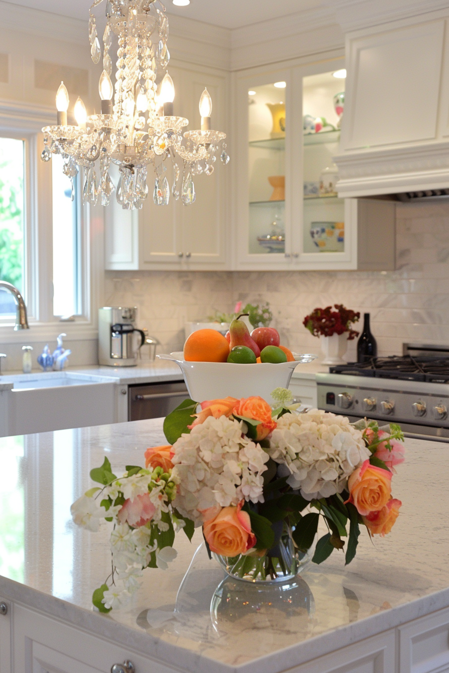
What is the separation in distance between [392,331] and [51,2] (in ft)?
7.91

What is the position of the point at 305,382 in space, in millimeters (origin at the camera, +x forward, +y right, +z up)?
(3848, 407, -229)

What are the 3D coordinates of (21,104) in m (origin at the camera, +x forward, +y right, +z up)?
(3.93, -1.04, 1.18)

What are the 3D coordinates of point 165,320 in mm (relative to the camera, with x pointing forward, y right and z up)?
(4672, -361, 99)

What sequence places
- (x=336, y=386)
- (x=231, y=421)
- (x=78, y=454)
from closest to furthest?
1. (x=231, y=421)
2. (x=78, y=454)
3. (x=336, y=386)

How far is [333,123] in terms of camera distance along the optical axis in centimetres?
409

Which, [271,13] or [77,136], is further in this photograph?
[271,13]

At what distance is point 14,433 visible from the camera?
3422 millimetres

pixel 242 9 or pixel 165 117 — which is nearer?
pixel 165 117

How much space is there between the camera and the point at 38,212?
4121mm

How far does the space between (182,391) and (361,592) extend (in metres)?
2.88

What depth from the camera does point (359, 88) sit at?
367cm

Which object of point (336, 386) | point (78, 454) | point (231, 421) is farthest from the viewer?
point (336, 386)

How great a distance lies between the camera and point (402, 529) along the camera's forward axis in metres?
1.41

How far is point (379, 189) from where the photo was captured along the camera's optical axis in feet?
11.7

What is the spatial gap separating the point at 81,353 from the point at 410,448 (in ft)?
8.30

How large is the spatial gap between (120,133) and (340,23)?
1904 millimetres

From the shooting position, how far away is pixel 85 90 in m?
4.21

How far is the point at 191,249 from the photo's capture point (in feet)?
14.5

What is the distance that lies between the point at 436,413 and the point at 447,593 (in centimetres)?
217

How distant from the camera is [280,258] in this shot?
14.1ft

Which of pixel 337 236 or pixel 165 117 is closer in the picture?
pixel 165 117

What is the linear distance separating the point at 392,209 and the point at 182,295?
140 cm
